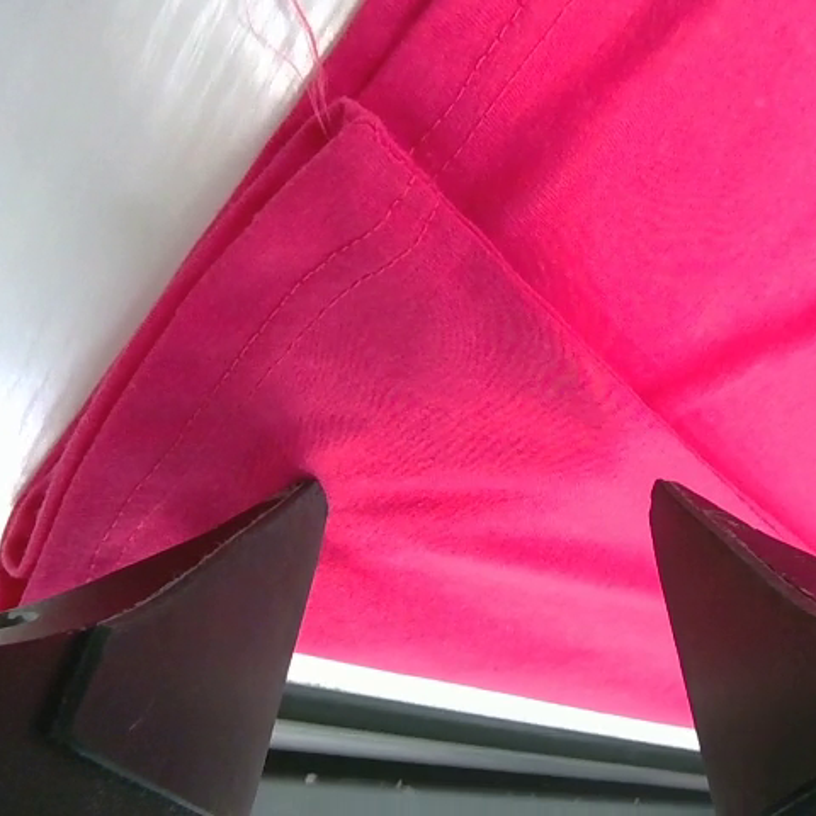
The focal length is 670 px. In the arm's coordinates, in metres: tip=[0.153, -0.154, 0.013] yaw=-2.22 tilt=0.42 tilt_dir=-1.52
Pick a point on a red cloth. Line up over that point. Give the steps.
Red cloth: at (587, 250)
Spot straight below the gripper: (470, 483)
Error right in the picture ≈ 0.029 m
Error up in the picture ≈ 0.048 m
Picture right, in the arm's axes = (cos(yaw), sin(yaw)) = (cos(-2.22), sin(-2.22)) = (-0.605, -0.797)
Picture up, in the arm's axes = (-sin(yaw), cos(yaw)) = (0.797, -0.605)
Move = error right × picture right + error up × picture up = 0.029 × (-0.605, -0.797) + 0.048 × (0.797, -0.605) = (0.021, -0.052) m
Goal = tip + move = (0.153, -0.154) + (0.021, -0.052) = (0.174, -0.206) m
Distance to move = √(0.021² + (-0.052)²) = 0.056 m
Lined up before moving (within 0.02 m)? 0.056 ≥ 0.02, so no
